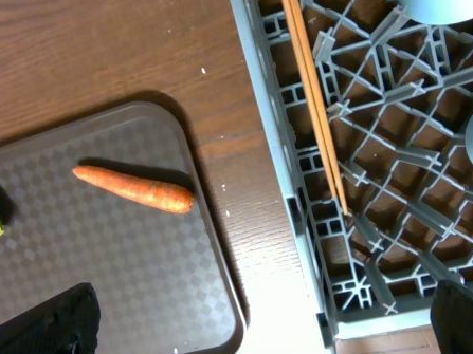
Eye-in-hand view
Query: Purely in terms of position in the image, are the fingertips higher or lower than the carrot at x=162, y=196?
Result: lower
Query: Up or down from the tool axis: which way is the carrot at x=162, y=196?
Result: down
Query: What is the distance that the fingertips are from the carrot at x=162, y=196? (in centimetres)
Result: 27.2 cm
